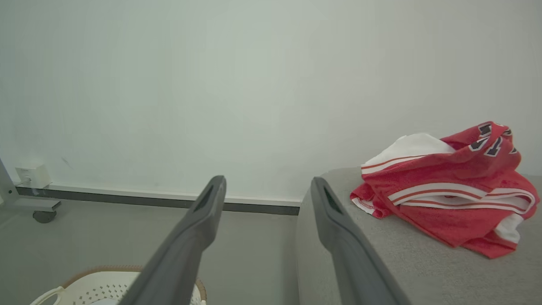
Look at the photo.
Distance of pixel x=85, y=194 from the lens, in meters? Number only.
0.824
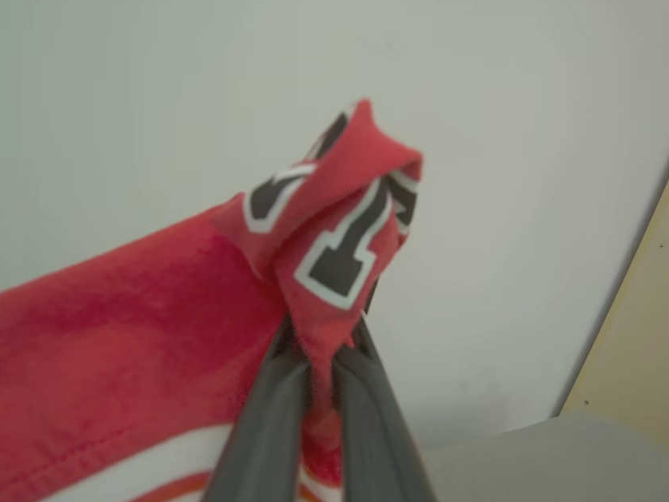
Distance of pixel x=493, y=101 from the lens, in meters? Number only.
0.549
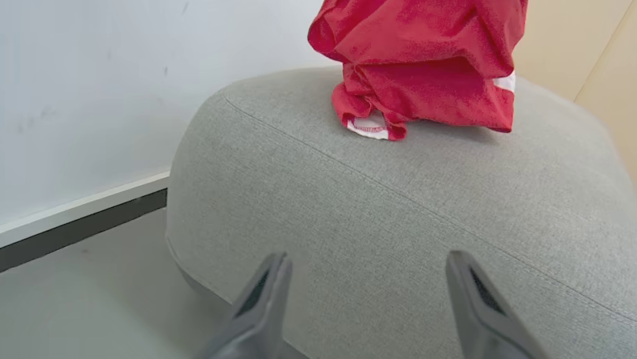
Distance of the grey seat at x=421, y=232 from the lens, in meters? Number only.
0.328
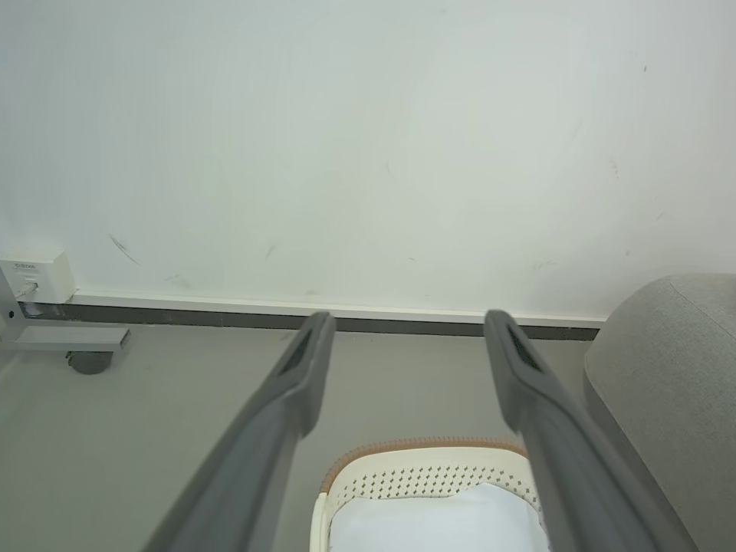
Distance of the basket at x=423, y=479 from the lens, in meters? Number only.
0.484
